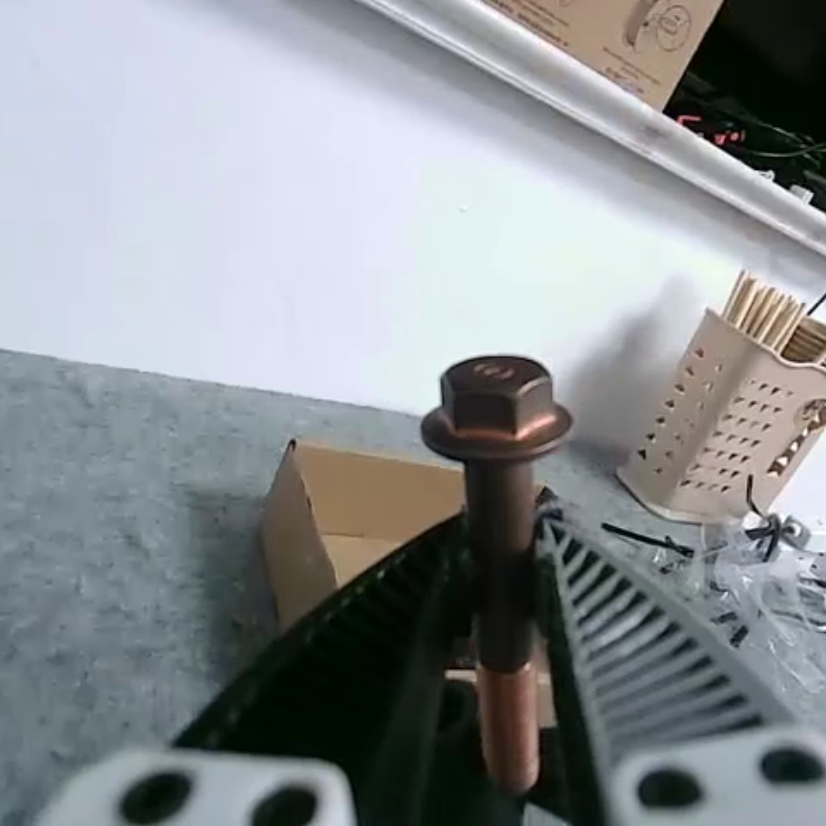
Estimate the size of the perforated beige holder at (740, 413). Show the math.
Actual size ≈ 15.0 cm
Edge pixels: (686, 520), (777, 355)
Apparent size = sqrt((777 - 686)^2 + (520 - 355)^2) = 188 px
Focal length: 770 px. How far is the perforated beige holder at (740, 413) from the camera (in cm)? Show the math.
Depth = focal length * actual size / apparent size = 770 * 15.0 / 188 = 61.4 cm
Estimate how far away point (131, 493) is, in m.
0.353
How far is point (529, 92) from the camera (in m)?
0.470
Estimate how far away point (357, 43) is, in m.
0.424
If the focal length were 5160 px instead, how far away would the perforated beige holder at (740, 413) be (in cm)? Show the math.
Depth = focal length * actual size / apparent size = 5160 * 15.0 / 188 = 411.7 cm
